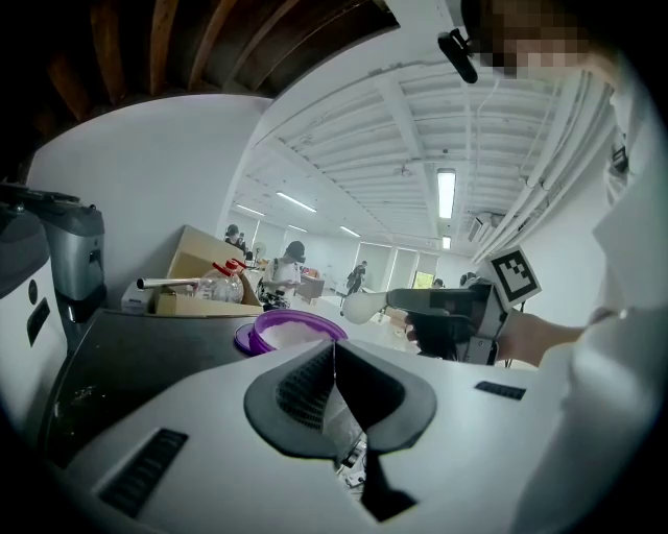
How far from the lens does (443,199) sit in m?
1.69

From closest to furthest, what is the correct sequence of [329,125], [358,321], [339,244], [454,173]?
[358,321] < [454,173] < [329,125] < [339,244]

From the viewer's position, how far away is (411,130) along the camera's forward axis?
1.09m

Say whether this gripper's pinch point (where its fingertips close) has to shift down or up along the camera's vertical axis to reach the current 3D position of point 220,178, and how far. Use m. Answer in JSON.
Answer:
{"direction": "up", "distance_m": 0.750}

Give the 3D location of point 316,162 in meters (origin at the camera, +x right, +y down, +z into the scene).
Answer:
(-0.246, -1.653, 2.321)

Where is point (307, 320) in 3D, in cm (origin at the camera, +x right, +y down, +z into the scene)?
(-5.4, 12.7, 33.3)

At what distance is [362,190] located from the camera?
2.92 meters

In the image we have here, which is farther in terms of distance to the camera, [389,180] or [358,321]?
[389,180]

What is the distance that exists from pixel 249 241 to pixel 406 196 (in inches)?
191.99

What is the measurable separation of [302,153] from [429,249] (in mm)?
3961

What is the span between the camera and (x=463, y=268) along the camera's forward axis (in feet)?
11.55

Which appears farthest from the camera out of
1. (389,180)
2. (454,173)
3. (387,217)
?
(387,217)

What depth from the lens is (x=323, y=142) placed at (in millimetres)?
1792

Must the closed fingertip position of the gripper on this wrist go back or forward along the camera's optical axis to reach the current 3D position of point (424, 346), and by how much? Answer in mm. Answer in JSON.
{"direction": "forward", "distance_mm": 78}

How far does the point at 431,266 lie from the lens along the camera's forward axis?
157.39 inches

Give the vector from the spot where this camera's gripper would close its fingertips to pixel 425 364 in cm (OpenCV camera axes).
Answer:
(3.9, -0.2, -4.6)

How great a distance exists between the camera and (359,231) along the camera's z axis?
452.0 cm

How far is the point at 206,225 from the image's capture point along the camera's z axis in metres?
1.08

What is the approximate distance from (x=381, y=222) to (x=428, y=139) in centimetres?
308.5

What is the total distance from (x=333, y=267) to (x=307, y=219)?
5.546ft

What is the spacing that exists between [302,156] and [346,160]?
0.70 m

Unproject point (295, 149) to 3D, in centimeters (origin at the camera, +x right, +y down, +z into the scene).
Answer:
(-54.3, -171.8, 205.8)

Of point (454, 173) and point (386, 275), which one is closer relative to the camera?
point (454, 173)

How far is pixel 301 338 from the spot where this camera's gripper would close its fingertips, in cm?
23.2

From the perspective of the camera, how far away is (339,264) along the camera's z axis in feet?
15.46

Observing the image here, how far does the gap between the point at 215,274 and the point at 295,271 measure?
40.43 inches
